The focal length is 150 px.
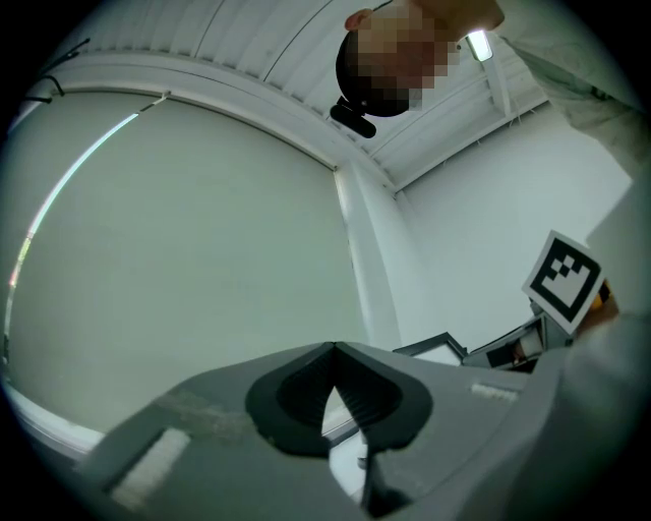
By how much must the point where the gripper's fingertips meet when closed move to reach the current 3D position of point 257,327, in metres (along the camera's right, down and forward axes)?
(-0.261, 0.174, 0.391)

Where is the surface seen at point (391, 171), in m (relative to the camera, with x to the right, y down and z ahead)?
(0.898, -1.331, 1.921)

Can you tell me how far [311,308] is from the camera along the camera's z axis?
683 mm

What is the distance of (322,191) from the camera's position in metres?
1.16

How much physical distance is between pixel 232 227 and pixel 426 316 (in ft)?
4.78

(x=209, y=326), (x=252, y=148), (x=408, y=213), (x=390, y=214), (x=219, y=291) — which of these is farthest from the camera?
(x=408, y=213)

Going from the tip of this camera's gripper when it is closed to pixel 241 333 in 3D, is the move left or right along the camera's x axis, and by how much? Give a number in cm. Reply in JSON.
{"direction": "left", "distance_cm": 30.3}

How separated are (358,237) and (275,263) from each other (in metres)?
0.64

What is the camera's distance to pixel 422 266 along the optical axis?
5.154 feet

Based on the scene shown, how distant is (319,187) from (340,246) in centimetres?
53.8

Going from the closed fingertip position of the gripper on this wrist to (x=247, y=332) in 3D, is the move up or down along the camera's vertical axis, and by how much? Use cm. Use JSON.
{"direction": "down", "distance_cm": 18.3}

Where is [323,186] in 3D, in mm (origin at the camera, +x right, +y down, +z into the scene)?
(-37, -648, 1203)

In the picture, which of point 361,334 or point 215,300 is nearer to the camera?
point 215,300

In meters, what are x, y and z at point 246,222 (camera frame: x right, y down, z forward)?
(-0.367, -0.188, 0.630)

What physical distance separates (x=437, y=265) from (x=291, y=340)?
168.5 cm

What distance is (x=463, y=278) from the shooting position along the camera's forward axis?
4.232 ft

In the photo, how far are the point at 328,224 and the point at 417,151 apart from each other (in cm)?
179.5

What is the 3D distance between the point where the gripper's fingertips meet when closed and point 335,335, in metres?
0.67

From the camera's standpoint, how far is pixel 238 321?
46.6cm

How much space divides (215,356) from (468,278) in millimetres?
1995

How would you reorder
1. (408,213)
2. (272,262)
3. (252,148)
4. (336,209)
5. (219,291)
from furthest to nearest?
(408,213) > (336,209) > (252,148) > (272,262) > (219,291)

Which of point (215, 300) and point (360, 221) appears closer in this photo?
point (215, 300)

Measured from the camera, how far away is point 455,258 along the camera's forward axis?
1378 mm

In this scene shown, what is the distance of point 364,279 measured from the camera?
972 mm

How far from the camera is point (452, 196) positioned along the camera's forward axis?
1.45 metres

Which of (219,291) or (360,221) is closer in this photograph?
(219,291)

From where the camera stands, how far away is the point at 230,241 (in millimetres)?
551
